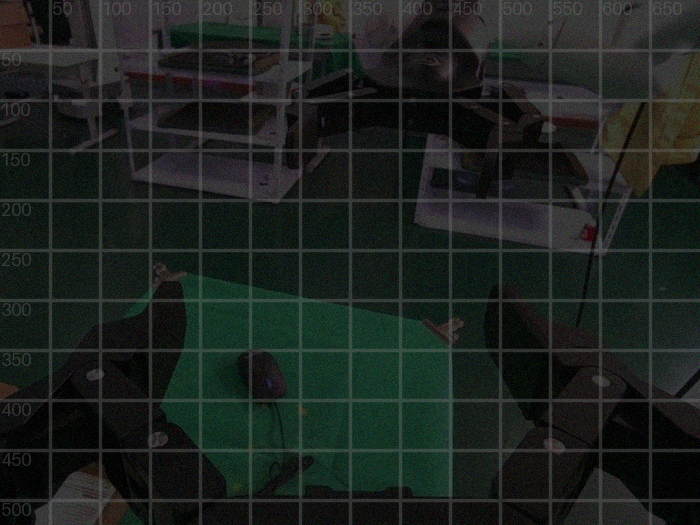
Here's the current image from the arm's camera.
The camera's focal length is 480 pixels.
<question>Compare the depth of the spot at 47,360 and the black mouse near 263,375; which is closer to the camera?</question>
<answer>black mouse near 263,375</answer>
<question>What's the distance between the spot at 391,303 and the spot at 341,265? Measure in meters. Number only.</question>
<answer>0.30</answer>
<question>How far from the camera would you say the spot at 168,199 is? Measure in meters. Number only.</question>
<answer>2.38</answer>
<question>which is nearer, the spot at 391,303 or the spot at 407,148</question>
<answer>spot at 391,303</answer>
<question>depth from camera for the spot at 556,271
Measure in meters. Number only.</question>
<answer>2.10</answer>
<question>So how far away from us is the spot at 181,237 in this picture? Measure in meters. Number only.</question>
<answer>2.09</answer>
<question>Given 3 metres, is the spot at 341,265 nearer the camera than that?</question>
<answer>yes</answer>
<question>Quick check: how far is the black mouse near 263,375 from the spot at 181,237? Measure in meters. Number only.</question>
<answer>1.56</answer>
